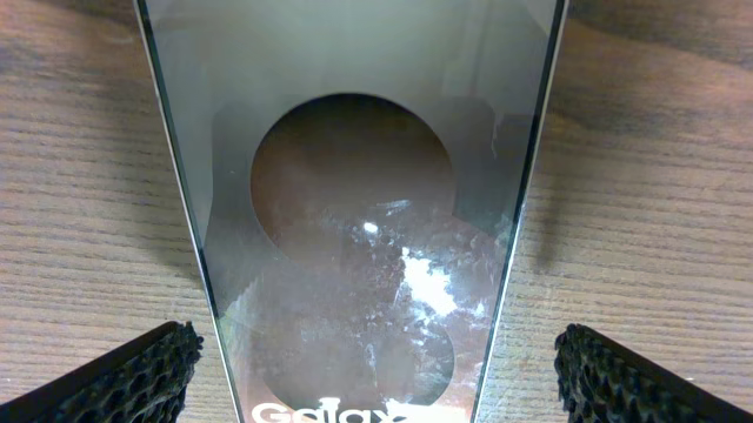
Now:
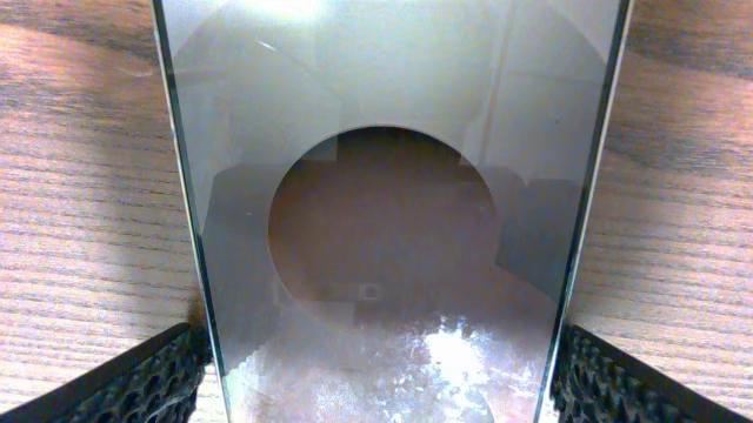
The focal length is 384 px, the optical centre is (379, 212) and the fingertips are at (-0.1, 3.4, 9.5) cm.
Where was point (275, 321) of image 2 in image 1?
[261, 266]
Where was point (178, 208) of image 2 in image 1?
[167, 167]
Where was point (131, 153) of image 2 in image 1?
[118, 116]
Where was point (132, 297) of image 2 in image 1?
[129, 248]
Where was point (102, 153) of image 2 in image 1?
[91, 116]
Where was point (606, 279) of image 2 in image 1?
[552, 227]
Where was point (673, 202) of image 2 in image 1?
[612, 160]
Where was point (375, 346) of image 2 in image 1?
[349, 287]
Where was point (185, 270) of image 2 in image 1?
[177, 224]
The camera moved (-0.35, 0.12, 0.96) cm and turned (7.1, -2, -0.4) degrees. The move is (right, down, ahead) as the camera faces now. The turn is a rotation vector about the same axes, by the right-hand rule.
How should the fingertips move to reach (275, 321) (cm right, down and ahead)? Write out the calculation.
Same point in image 1: (261, 266)
Lens distortion: small
Without the rotation = (261, 266) rotated by (-7.1, 2, 0.4) degrees = (272, 314)
Shift in y = 314 − 321 = -7 px, too small to triangulate
Estimated depth ≈ 8.1 cm
Right of the camera = (x − centre x) × depth / focal length = (275 − 379) × 8.1 / 384 = -2.2 cm
Down from the camera = (y − centre y) × depth / focal length = (321 − 212) × 8.1 / 384 = 2.3 cm
Offset = (right, down, depth) − fingertips = (-2.2, 2.3, 8.1) − (-0.1, 3.4, 9.5) = (-2.1, -1.1, -1.4) cm
Between the fingers? maybe
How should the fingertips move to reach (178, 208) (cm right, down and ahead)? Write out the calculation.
Same point in image 1: (167, 167)
Lens distortion: small
Without the rotation = (167, 167) rotated by (-7.1, 2, 0.4) degrees = (186, 214)
Shift in x = 186 − 178 = 8 px, too small to triangulate
Estimated depth ≈ 8.2 cm
Right of the camera = (x − centre x) × depth / focal length = (178 − 379) × 8.2 / 384 = -4.3 cm
Down from the camera = (y − centre y) × depth / focal length = (208 − 212) × 8.2 / 384 = -0.1 cm
Offset = (right, down, depth) − fingertips = (-4.3, -0.1, 8.2) − (-0.1, 3.4, 9.5) = (-4.2, -3.5, -1.3) cm
Between the fingers? no
